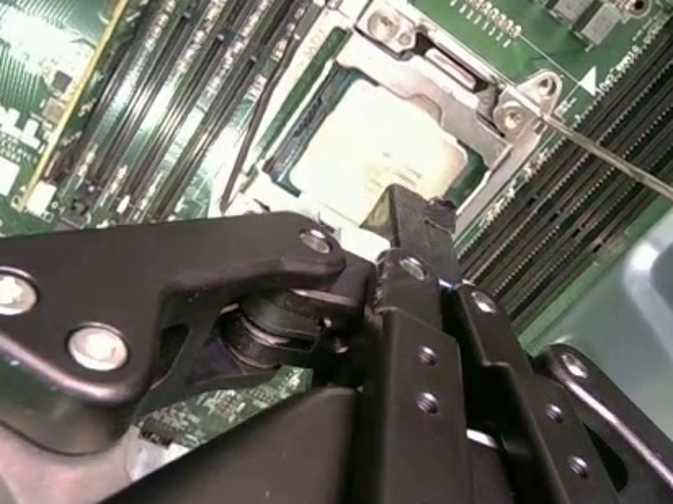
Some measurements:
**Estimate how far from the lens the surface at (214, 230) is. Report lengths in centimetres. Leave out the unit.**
10.2

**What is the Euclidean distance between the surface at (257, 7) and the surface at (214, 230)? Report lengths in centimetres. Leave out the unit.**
9.6

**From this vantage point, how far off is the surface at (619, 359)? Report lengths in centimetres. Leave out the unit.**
19.9

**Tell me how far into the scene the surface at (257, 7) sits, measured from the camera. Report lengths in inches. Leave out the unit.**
6.9

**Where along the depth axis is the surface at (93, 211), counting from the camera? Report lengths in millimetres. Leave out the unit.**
196

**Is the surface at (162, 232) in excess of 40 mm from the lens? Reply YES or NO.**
YES

